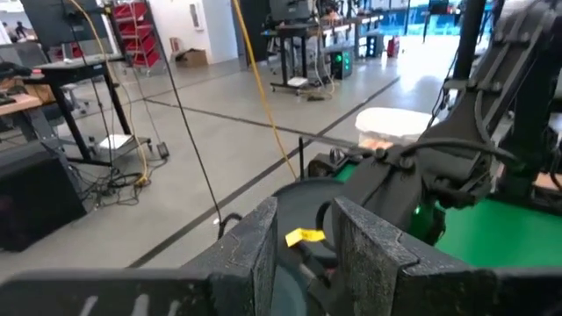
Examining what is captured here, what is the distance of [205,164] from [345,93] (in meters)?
2.40

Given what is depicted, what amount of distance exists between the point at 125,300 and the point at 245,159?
2.66m

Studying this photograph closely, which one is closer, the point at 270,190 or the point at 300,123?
the point at 270,190

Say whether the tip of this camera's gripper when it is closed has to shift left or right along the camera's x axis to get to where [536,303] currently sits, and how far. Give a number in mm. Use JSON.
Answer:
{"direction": "right", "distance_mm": 22}

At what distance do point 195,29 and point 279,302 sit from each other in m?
6.70

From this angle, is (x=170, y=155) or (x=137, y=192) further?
(x=170, y=155)

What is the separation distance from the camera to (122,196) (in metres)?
2.29

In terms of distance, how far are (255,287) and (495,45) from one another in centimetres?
37.7

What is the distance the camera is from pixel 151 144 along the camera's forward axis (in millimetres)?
3138

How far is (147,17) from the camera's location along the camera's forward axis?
19.538ft

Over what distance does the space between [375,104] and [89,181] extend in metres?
3.19

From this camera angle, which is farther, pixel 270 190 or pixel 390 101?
pixel 390 101

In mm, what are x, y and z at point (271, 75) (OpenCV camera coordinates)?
(-211, -1576, 5219)

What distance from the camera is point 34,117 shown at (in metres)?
2.12

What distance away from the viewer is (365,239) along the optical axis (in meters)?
0.08

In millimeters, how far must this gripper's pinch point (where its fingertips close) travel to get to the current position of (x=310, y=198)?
390

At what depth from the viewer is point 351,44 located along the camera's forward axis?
5.14 meters

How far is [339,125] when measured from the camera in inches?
125.34

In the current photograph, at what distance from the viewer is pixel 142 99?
464.9 cm

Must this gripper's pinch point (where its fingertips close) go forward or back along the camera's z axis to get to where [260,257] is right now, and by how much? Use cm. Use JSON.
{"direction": "back", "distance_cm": 4.4}

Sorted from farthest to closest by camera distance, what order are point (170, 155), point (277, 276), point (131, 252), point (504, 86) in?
point (170, 155), point (131, 252), point (277, 276), point (504, 86)

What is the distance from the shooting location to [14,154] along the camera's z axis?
1.80 meters

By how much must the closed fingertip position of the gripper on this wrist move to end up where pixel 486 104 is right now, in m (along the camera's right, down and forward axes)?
(0.198, -0.077, 0.180)

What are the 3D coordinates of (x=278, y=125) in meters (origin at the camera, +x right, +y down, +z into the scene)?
(-0.052, -0.405, 3.309)

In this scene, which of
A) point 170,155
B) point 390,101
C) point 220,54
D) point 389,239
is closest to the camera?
point 389,239

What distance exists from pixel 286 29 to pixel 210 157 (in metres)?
2.26

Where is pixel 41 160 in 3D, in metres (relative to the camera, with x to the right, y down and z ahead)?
(-1.569, -0.004, 1.826)
